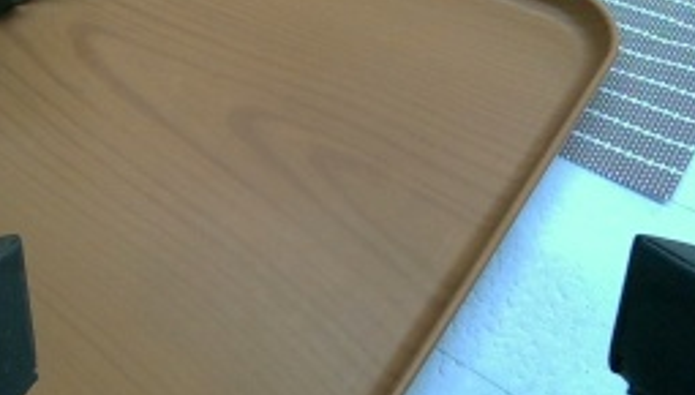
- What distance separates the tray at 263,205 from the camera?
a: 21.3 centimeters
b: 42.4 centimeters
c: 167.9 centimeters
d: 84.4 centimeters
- a
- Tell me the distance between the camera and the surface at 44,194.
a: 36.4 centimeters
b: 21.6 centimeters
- b
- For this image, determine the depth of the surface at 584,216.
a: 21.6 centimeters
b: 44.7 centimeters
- a
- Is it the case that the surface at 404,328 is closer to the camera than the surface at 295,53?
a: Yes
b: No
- a
